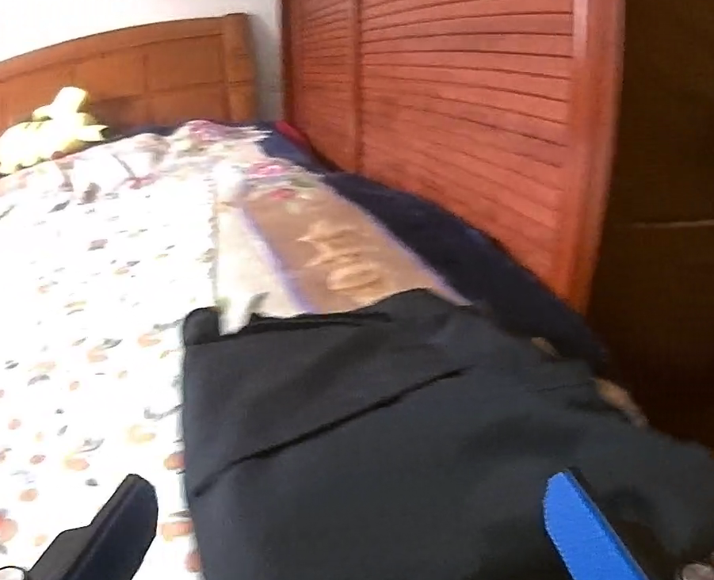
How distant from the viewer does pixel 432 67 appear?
72.4 cm

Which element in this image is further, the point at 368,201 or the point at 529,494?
the point at 368,201

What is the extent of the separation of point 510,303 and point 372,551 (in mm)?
383

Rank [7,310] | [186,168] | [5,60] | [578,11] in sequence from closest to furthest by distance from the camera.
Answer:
1. [578,11]
2. [7,310]
3. [186,168]
4. [5,60]

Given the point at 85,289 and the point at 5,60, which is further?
the point at 5,60

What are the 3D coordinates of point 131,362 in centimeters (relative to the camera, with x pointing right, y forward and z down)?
(-23.8, 47.4, 7.3)

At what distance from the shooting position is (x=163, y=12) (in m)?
1.733

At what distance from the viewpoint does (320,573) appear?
15.8 cm

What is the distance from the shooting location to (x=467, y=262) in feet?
1.888

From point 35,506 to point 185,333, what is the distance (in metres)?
0.192

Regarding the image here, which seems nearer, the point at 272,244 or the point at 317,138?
the point at 272,244

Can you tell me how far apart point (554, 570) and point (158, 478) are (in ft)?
0.908

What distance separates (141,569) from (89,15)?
2186mm

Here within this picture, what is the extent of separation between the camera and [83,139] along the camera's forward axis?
153.4cm

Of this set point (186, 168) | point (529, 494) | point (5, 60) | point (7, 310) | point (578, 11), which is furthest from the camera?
point (5, 60)

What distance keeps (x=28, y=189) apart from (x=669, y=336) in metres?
1.791

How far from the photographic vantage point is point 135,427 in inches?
14.91

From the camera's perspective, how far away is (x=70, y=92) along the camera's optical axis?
154.8cm

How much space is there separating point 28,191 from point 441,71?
1.402 metres

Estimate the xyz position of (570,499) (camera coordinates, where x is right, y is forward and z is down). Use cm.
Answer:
(4.9, 9.7, 4.7)

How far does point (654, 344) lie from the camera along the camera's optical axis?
585mm

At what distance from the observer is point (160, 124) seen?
1.793 m

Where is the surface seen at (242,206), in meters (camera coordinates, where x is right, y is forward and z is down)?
(-0.189, 0.790, -0.141)
